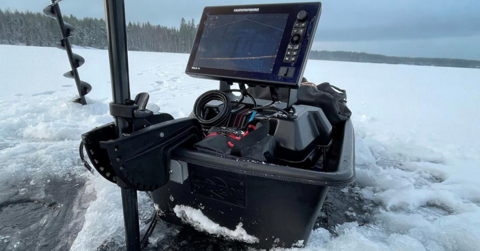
1. What's the coiled black cable @ (218, 117)'s width (mm)? Just the number.
120
2. What is the depth value of the coiled black cable @ (218, 117) (mm)? Just the number.
952
3. Report the longest visible dimension of the control button panel @ (294, 43). Use mm. Just the number.
178
4. Next: the black equipment box @ (259, 191) or the display screen, which is closer to the camera?
black equipment box
